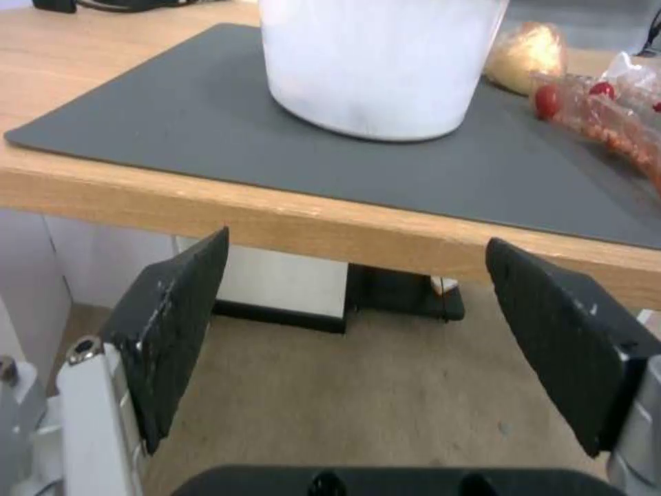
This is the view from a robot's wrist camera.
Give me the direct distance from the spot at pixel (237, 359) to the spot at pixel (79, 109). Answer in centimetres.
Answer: ~88.8cm
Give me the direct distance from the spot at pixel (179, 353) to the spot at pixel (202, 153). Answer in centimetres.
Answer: ~16.1cm
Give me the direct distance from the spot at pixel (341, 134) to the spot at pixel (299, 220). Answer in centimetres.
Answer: ~9.3cm
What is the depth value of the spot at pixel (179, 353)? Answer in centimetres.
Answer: ~9.2cm
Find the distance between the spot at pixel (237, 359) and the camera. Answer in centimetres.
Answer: ~106.3cm
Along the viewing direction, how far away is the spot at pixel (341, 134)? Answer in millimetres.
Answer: ~271mm
